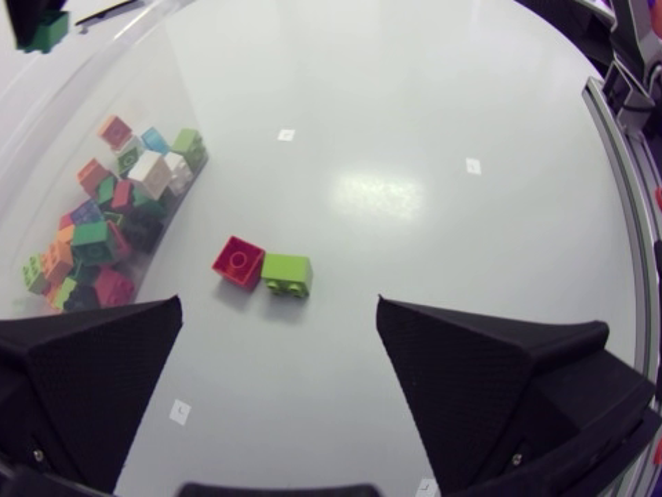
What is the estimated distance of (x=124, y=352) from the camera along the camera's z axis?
6.3 cm

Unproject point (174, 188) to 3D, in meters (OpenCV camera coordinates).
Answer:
(-0.145, -0.055, 0.262)

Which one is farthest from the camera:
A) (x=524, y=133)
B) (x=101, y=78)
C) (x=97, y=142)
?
(x=524, y=133)

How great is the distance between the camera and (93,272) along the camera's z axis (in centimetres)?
18.2

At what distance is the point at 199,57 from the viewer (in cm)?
40.5

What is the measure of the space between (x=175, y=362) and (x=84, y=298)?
89 millimetres

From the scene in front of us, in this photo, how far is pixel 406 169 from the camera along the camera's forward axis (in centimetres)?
28.5

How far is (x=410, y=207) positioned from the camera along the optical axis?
0.27m

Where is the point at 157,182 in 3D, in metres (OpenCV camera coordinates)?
(-0.148, -0.056, 0.235)

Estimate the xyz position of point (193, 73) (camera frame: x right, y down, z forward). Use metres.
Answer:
(-0.199, -0.263, 0.384)

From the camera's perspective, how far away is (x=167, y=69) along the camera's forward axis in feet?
0.64

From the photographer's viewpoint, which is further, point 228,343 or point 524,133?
point 524,133

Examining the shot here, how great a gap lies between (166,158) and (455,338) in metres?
0.26

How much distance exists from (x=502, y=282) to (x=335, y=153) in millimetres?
195

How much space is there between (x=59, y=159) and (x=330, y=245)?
0.21 metres

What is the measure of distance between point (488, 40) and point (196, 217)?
20.43 inches

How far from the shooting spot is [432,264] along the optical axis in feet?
0.81

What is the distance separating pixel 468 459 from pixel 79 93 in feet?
0.74

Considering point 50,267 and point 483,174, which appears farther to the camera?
point 483,174

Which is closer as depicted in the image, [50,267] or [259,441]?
[50,267]

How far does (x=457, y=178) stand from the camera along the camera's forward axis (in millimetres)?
278

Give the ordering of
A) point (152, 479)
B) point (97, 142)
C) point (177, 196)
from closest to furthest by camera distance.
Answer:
point (97, 142), point (152, 479), point (177, 196)

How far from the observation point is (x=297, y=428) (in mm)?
199
